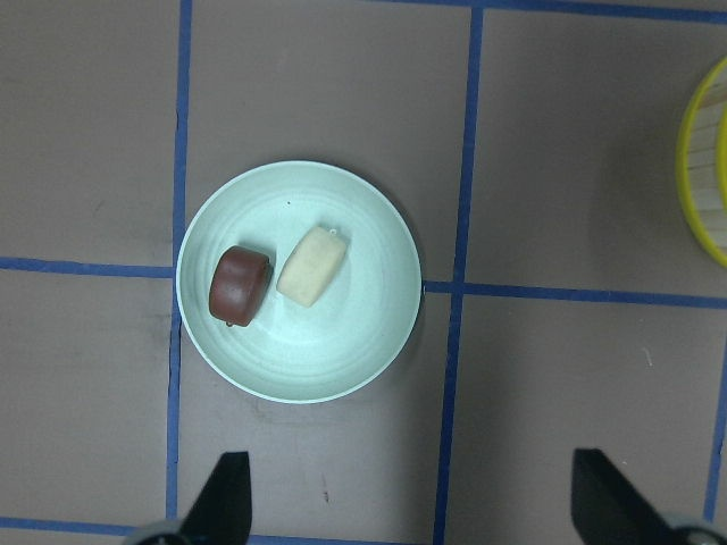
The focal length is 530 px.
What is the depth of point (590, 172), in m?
0.447
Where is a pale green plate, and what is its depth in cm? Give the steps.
Position in the image: (299, 354)
Edge pixels: (176, 282), (420, 282)
Size in the image = 420 − 176 = 244 px
Real size ≈ 20.1 cm
Distance = focal length × real size ÷ size in the image = 530 × 20.1 ÷ 244 = 43.7 cm
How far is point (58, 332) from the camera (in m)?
0.461
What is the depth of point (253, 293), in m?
0.419
